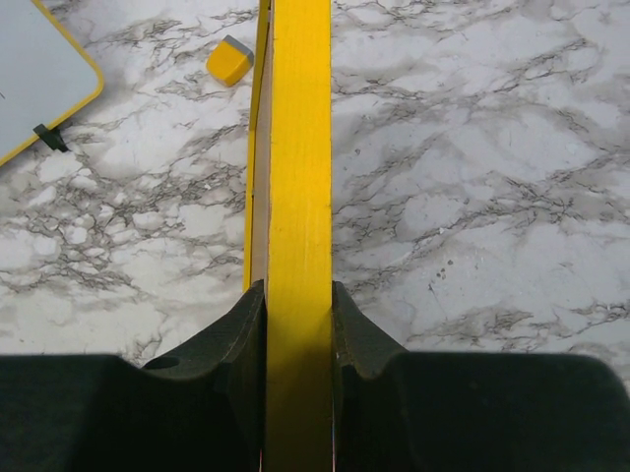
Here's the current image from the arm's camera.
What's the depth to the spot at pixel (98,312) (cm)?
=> 45.5
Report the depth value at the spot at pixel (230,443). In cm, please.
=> 7.6
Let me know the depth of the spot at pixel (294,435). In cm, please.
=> 11.3
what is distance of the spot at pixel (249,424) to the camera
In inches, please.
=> 3.7
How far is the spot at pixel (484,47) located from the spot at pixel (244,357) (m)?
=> 0.510
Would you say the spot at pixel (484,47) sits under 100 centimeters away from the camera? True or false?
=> true
